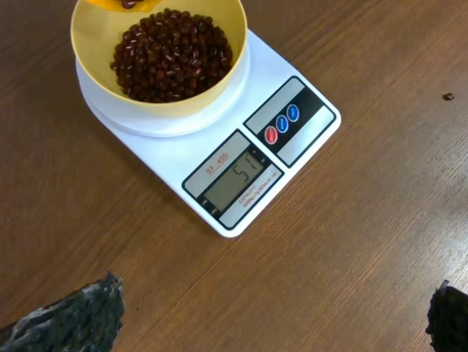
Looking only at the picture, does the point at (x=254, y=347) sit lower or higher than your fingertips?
lower
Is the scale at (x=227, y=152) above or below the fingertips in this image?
above
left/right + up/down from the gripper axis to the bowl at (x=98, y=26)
135 mm to the left; 70 mm up
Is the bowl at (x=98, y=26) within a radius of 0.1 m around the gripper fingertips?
no
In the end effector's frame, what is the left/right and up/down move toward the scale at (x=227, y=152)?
45 mm to the left; 28 mm down
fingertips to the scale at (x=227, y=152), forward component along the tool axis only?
191 mm
